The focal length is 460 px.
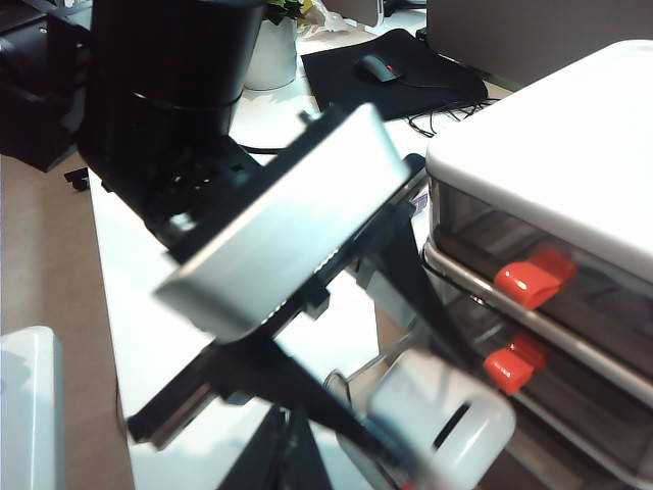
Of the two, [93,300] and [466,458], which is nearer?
[466,458]

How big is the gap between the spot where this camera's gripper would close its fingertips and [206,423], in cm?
32.6

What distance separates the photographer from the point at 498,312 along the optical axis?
0.197 m

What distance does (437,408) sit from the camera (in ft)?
0.600

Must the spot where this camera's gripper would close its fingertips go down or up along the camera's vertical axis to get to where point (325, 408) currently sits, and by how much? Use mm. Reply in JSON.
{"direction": "down", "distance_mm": 25}

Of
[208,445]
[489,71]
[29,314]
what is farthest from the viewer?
[29,314]

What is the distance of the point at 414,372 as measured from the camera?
7.70 inches

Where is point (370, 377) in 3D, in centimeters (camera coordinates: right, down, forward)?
(2.0, 6.8, 23.5)

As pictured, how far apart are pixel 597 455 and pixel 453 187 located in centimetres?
12.4

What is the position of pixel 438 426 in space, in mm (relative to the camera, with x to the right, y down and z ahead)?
(41, 70, 179)

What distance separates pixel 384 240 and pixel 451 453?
0.084 meters

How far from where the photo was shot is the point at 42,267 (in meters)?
1.863

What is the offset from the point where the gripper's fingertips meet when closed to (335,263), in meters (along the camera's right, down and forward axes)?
(0.010, -0.029, 0.099)

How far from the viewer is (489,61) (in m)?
0.832

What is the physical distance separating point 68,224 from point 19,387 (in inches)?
74.11

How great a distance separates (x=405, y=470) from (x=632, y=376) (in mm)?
89

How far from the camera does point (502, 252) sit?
0.182m

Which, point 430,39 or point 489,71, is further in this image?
point 430,39

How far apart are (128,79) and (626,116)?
0.199 metres

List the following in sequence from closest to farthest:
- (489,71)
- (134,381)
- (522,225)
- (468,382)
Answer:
(522,225) → (468,382) → (134,381) → (489,71)

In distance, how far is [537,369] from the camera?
196 millimetres

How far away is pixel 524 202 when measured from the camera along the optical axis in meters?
0.159

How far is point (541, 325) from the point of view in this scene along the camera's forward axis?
0.182m

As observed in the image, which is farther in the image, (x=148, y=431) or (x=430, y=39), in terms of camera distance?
(x=430, y=39)

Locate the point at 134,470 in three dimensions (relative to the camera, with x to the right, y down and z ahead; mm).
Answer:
(-154, 176, 362)

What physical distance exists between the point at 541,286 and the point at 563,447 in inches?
4.04

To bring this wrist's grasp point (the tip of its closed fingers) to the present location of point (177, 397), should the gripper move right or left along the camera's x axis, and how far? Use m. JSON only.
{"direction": "left", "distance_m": 0.052}
